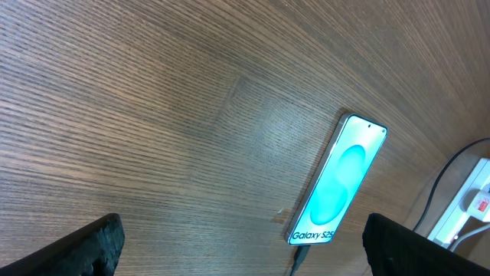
| the phone located at x=360, y=134 forward distance from tips along the approach axis | 14.6 cm |
| sideways move to the phone located at x=360, y=134 | 11.1 cm to the right |
